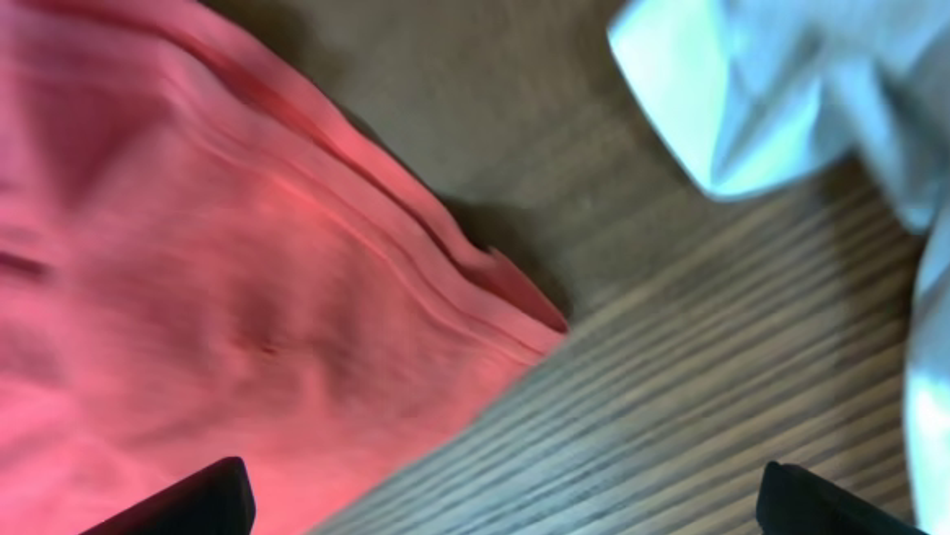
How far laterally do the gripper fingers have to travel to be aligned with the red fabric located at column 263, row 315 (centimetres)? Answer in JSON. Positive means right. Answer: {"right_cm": -8.2}
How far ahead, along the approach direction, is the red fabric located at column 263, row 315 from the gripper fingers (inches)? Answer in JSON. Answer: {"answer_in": 3.1}
